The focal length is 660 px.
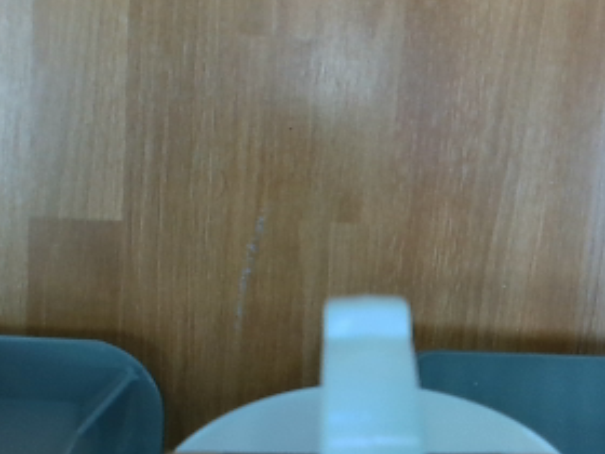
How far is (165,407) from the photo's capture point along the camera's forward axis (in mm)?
211

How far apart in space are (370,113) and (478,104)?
0.034m

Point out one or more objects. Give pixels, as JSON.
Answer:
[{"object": "white mug", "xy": [357, 439]}]

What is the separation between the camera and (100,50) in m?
0.194

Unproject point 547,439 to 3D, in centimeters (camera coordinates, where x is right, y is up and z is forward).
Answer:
(7.4, -6.4, 20.0)

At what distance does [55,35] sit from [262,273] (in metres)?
0.092

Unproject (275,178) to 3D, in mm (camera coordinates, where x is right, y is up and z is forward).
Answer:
(-8, 15, 204)

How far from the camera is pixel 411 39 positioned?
0.201m

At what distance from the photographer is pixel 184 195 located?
0.202 m

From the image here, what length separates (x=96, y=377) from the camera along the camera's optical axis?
194mm

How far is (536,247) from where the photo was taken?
0.700 feet

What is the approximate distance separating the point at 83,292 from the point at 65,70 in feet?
0.218

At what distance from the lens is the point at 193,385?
0.691 feet

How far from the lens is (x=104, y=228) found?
20.1 cm
